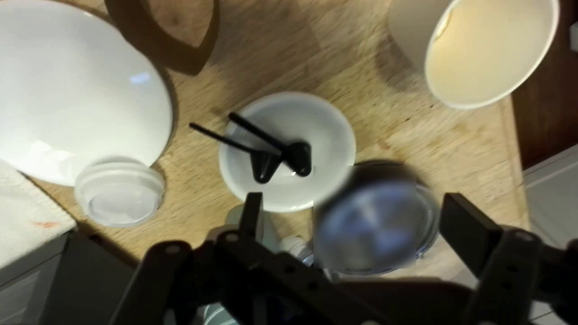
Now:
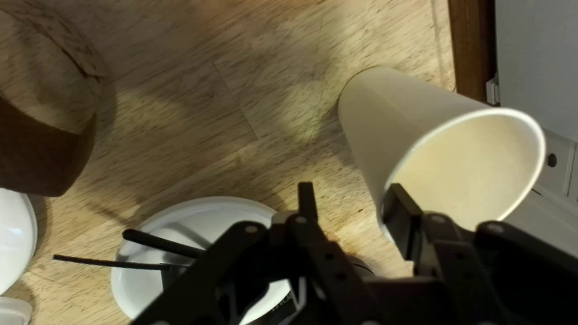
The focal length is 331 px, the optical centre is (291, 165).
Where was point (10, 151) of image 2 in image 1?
[164, 49]
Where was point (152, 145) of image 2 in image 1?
[245, 56]
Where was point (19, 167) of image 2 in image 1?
[171, 57]
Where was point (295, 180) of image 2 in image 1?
[351, 88]
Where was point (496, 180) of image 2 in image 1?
[516, 57]
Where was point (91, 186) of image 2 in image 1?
[204, 89]
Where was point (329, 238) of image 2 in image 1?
[381, 145]
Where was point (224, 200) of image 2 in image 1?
[297, 93]
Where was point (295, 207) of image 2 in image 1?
[352, 113]
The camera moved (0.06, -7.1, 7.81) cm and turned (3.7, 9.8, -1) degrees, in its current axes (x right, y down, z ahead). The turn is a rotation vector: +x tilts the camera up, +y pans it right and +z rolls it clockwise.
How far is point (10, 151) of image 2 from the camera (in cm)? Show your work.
Match in image 1: (164, 49)
Lens distortion: small
Corrected for the turn = (164, 49) rotated by (-3.7, -9.8, 1) degrees = (100, 61)
Shift in x = 100 − 10 = 90 px
Pixels from centre = 100 − 291 = -191 px
Depth = (focal length × move right − pixels from centre × move ahead) / shift = (331 × 0.06 − (-191) × 7.81) / 90 = (19.86 − (-1491.71)) / 90 = 1511.57 / 90 = 16.8 cm
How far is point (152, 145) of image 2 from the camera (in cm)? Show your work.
Match in image 1: (245, 56)
Lens distortion: small
Corrected for the turn = (245, 56) rotated by (-3.7, -9.8, 1) degrees = (189, 74)
Shift in y = 74 − 145 = -71 px
Pixels from centre = 74 − 165 = -91 px
Depth = (focal length × move down − pixels from centre × move ahead) / shift = (331 × (-7.1) − (-91) × 7.81) / (-71) = (-2350.1 − (-710.71)) / (-71) = -1639.39 / (-71) = 23.1 cm
